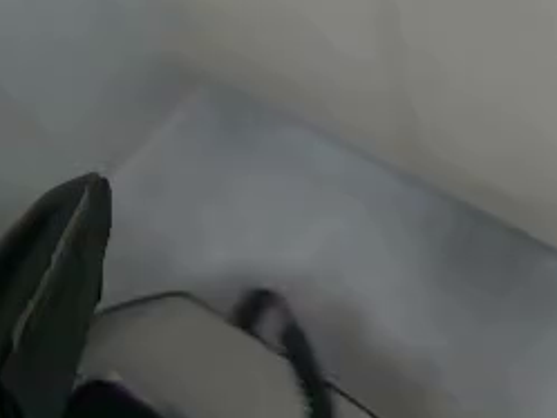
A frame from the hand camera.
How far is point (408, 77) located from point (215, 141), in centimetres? 34.9 centimetres
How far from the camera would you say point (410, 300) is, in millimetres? 825 millimetres
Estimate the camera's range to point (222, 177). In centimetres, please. 97.7 centimetres
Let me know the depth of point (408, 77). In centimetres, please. 72.9 centimetres
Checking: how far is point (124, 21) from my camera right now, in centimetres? 100.5 centimetres
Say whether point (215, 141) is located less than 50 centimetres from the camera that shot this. no
